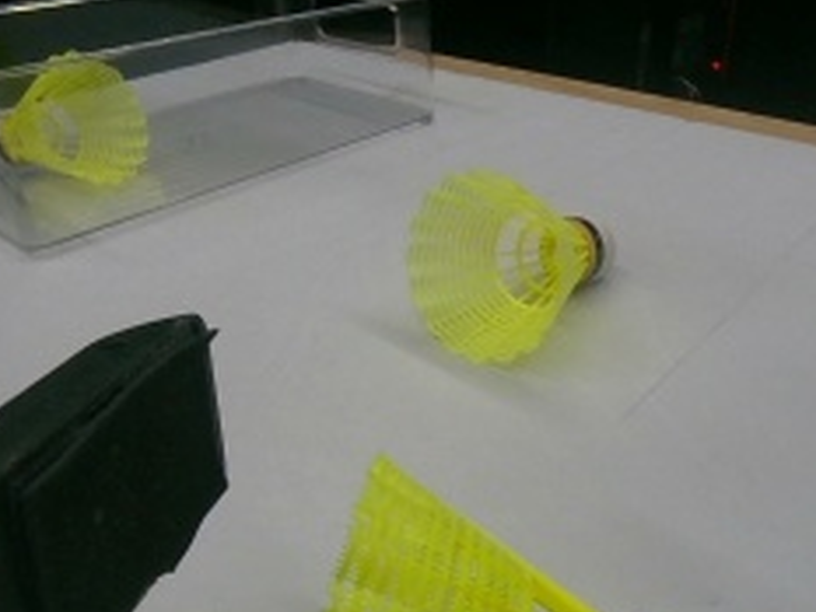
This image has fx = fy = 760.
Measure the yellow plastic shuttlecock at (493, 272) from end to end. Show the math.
Real size ≈ 6.1 cm
Endpoints: (451, 349), (535, 196)
Apparent size = sqrt((535 - 451)^2 + (349 - 196)^2) = 175 px
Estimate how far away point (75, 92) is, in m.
0.310
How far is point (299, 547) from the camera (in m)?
0.195
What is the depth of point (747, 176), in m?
0.406
